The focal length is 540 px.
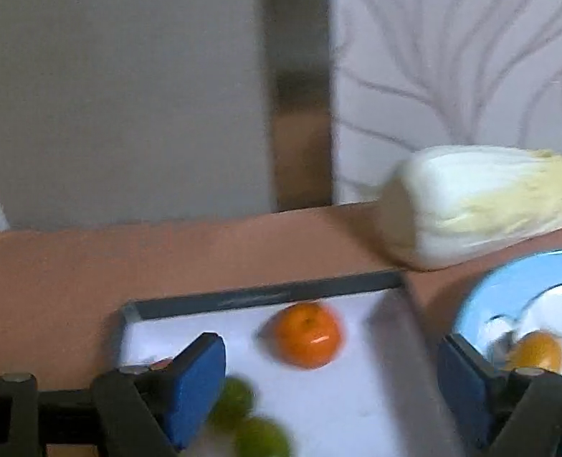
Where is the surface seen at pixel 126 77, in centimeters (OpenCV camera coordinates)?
(-12.8, -12.1, 41.4)

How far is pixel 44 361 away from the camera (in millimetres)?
325

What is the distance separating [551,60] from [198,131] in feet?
1.215

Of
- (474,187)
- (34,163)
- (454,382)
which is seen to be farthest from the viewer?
(34,163)

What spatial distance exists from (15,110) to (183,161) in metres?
0.159

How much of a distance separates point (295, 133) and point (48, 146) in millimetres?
219

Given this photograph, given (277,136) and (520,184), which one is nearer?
(520,184)

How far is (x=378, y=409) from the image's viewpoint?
27.9 centimetres

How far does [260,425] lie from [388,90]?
36.0cm

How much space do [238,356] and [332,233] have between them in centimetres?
13.8

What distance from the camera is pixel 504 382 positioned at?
98 millimetres

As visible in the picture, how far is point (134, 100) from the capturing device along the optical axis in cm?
42.6

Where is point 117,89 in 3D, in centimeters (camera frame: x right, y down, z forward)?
(-13.6, -11.3, 41.8)

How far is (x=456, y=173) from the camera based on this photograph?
335 mm

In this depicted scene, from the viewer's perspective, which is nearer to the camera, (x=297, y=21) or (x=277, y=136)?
(x=297, y=21)

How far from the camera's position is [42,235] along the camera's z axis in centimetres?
44.3

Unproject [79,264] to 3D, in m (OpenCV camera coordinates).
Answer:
(-0.160, 0.028, 0.406)

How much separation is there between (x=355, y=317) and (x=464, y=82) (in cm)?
30.5

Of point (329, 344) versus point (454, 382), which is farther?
point (329, 344)

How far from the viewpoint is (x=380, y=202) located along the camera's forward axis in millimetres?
376

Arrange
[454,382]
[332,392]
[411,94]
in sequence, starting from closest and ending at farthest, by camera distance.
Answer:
[454,382] < [332,392] < [411,94]

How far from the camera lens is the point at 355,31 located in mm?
465

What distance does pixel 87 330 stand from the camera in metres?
0.347
